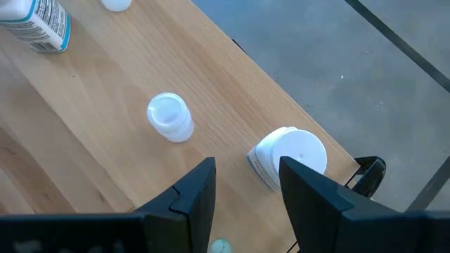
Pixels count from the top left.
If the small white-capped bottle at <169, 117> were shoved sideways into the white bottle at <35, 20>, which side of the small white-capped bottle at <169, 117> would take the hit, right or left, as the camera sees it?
Left.
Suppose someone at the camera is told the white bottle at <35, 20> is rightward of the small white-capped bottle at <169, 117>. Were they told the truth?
No.
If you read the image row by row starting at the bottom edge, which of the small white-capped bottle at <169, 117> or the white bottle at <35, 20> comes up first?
The small white-capped bottle.
